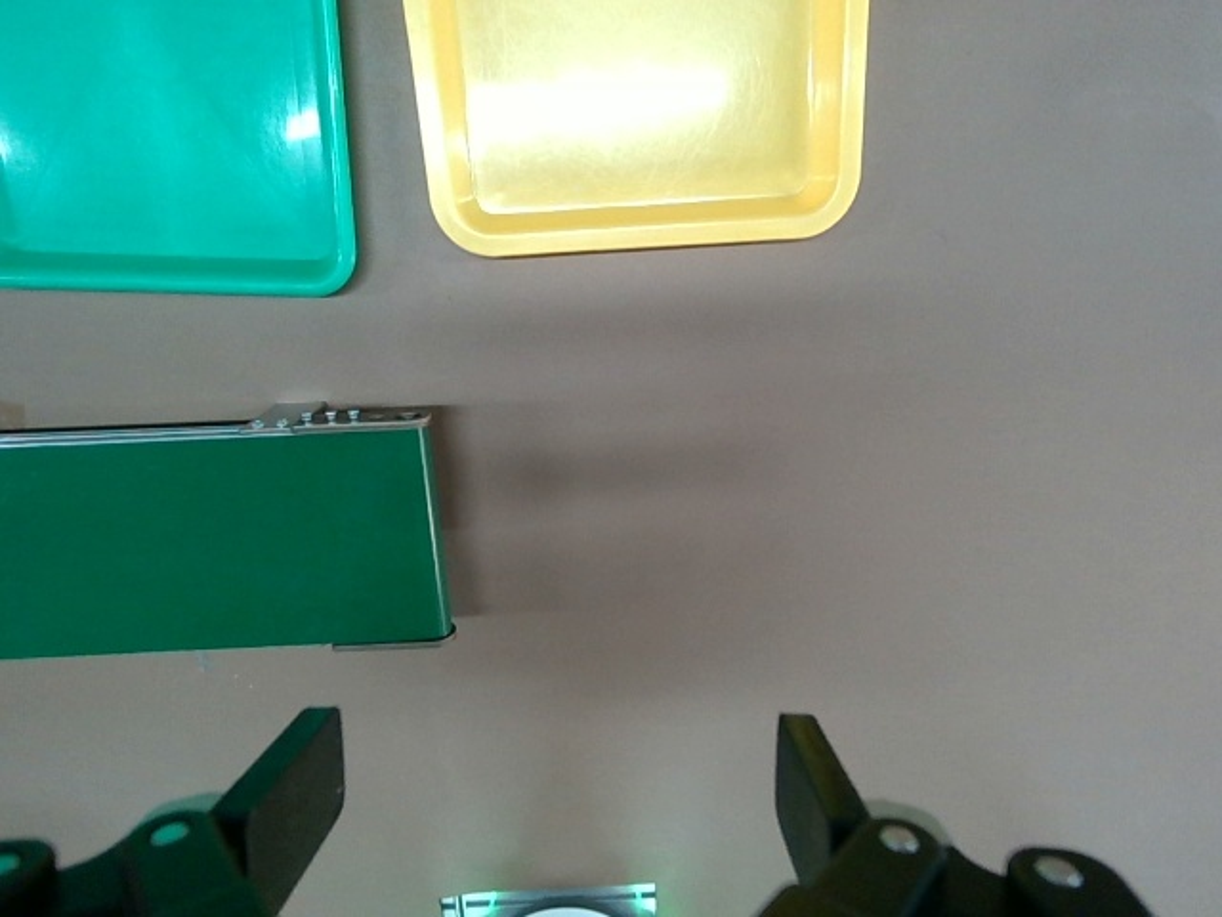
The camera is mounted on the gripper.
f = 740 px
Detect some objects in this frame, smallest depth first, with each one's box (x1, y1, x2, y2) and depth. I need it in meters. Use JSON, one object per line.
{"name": "green tray", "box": [0, 0, 355, 296], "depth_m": 0.456}
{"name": "yellow tray", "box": [405, 0, 869, 256], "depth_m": 0.460}

